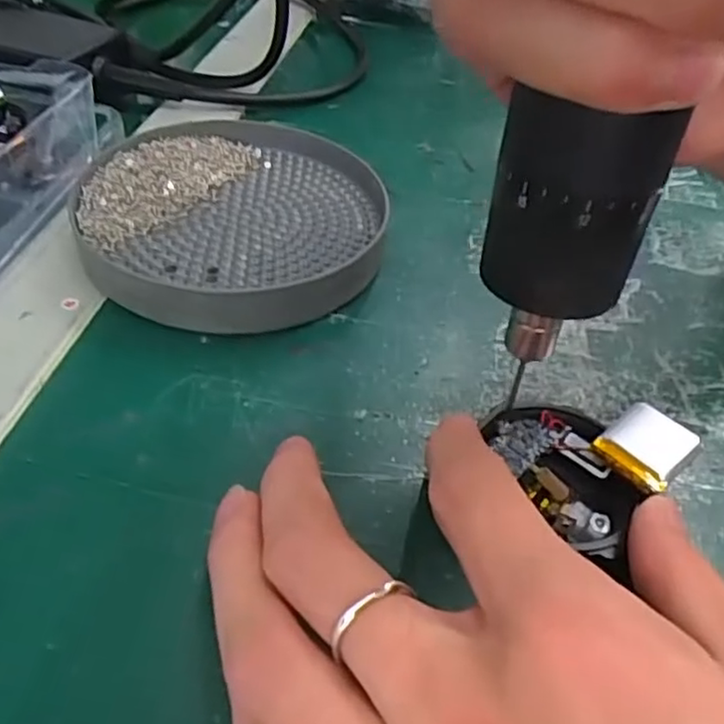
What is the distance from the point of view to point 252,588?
13.2 cm

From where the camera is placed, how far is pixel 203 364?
8.49 inches

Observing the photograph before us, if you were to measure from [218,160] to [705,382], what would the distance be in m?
0.205

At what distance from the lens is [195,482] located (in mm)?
184

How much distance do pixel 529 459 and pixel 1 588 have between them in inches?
5.41

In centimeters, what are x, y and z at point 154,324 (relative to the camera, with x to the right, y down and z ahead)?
(-6.9, -1.2, 22.4)

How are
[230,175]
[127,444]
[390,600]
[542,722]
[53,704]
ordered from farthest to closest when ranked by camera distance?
[230,175], [127,444], [53,704], [390,600], [542,722]

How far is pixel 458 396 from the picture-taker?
8.45 inches

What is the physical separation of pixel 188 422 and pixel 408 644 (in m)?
0.107

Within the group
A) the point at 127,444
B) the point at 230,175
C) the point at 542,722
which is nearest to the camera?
the point at 542,722

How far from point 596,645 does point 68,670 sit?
0.113 metres

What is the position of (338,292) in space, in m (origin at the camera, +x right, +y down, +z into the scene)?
(-0.008, -0.024, 0.232)

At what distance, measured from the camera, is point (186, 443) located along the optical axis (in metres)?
0.193

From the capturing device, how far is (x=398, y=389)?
0.705ft

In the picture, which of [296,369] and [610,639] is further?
[296,369]

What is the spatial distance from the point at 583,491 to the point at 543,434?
19mm

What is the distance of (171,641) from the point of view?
15.4 cm

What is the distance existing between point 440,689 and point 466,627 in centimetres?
1.3

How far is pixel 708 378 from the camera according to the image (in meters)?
0.227

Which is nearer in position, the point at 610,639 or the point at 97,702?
the point at 610,639

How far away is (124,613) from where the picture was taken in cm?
15.8

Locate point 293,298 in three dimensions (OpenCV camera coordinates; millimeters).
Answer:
(-22, -21, 221)
